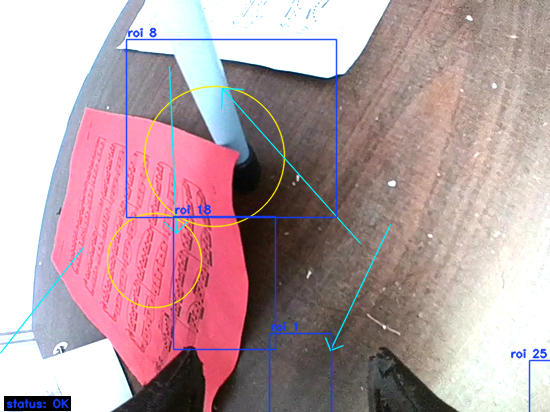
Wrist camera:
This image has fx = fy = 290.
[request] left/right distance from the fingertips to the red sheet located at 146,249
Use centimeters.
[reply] left 10.6 centimetres
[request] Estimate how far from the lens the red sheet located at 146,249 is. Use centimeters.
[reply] 20.4 centimetres
